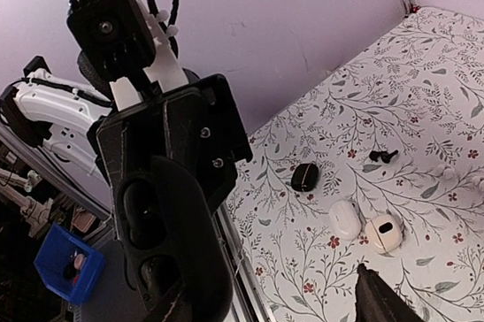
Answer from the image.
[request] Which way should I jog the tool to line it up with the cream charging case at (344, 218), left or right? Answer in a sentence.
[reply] For the cream charging case at (344, 218), it's right.
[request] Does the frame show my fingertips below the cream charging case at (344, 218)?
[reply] Yes.
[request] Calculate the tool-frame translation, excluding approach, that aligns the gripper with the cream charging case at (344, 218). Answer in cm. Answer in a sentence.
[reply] Go 10.1 cm right and 19.8 cm down.
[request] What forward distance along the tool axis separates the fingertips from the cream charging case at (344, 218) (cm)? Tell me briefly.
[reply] The cream charging case at (344, 218): 25.6 cm.
